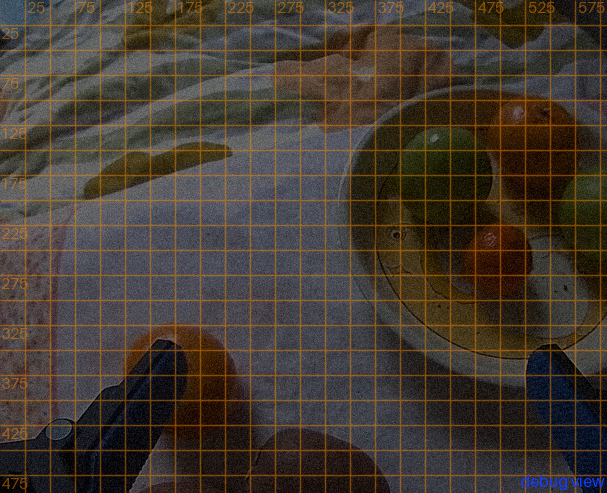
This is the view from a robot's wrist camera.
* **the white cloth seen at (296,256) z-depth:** 236 millimetres
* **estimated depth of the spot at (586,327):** 177 millimetres
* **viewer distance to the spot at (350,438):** 182 millimetres
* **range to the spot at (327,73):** 576 millimetres
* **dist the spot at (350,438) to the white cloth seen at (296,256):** 107 millimetres
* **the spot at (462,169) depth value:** 190 millimetres
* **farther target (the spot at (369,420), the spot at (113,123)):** the spot at (113,123)
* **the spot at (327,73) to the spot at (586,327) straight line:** 520 millimetres
